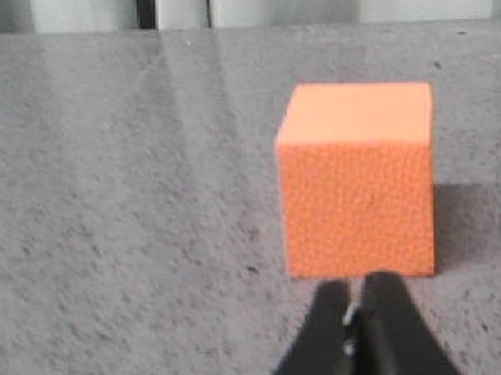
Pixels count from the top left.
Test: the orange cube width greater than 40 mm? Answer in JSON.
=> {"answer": true}
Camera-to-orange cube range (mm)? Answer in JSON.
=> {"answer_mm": 313}
